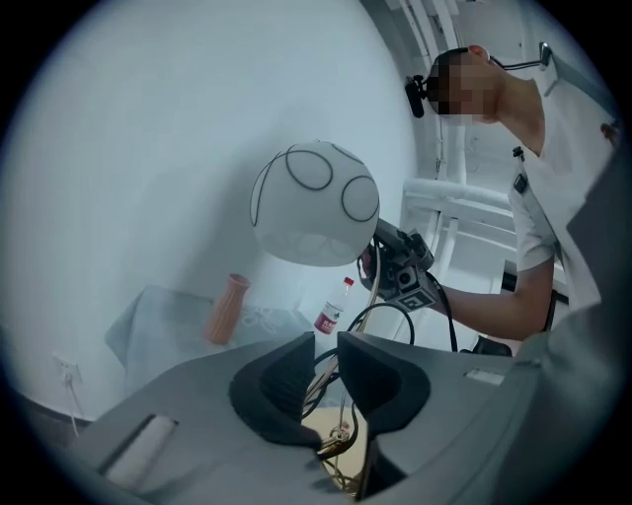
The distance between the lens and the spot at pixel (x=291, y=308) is 0.565 meters.
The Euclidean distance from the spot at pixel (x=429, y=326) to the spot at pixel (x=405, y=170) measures 1.387 meters.
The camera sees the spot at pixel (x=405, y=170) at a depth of 1.141 meters.
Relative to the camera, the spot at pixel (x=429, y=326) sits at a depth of 1.014 meters.
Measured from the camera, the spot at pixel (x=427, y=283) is 0.216 meters away.
